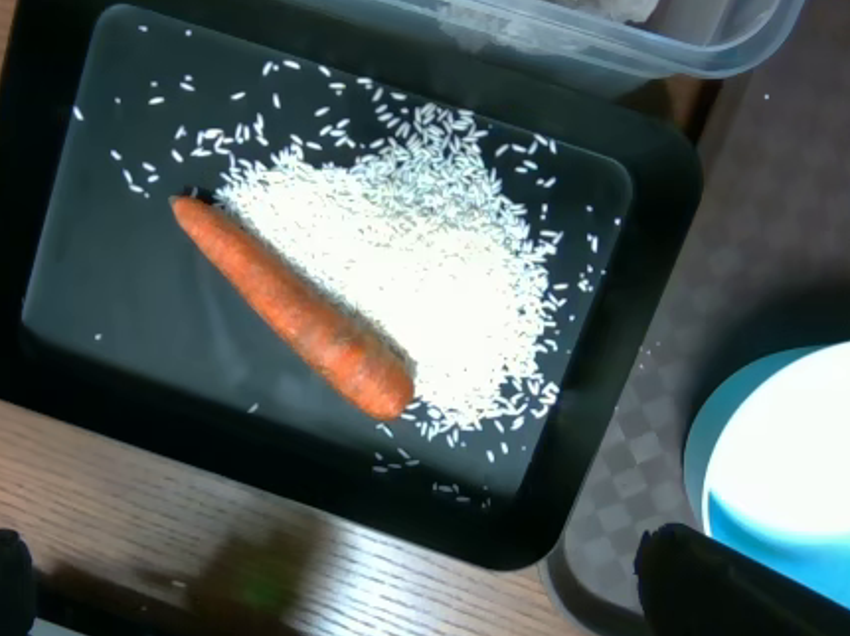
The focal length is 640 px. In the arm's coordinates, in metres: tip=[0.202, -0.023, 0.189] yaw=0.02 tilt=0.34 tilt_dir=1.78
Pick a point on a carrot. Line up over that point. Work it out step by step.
Carrot: at (346, 352)
Going straight down, the gripper lands at: (357, 368)
Error right in the image ~ -0.005 m
Error up in the image ~ 0.006 m
Image right, in the arm's axes = (cos(yaw), sin(yaw)) = (cos(0.02), sin(0.02)) = (1.000, 0.020)
Image up, in the arm's axes = (-sin(yaw), cos(yaw)) = (-0.020, 1.000)
Move = error right * image right + error up * image up = -0.005 * (1.000, 0.020) + 0.006 * (-0.020, 1.000) = (-0.005, 0.006) m
Target = tip + move = (0.202, -0.023) + (-0.005, 0.006) = (0.197, -0.017) m
Distance to move = sqrt((-0.005)**2 + 0.006**2) = 0.008 m
Lined up before moving (within 0.02 m)? 0.008 < 0.02, so yes
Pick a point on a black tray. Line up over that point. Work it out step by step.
Black tray: at (30, 354)
Going straight down, the gripper lands at: (357, 368)
Error right in the image ~ -0.156 m
Error up in the image ~ -0.002 m
Image right, in the arm's axes = (cos(yaw), sin(yaw)) = (cos(0.02), sin(0.02)) = (1.000, 0.020)
Image up, in the arm's axes = (-sin(yaw), cos(yaw)) = (-0.020, 1.000)
Move = error right * image right + error up * image up = -0.156 * (1.000, 0.020) + (-0.002) * (-0.020, 1.000) = (-0.156, -0.005) m
Target = tip + move = (0.202, -0.023) + (-0.156, -0.005) = (0.046, -0.028) m
Distance to move = sqrt((-0.156)**2 + (-0.005)**2) = 0.156 m
Lined up before moving (within 0.02 m)? 0.156 >= 0.02, so no
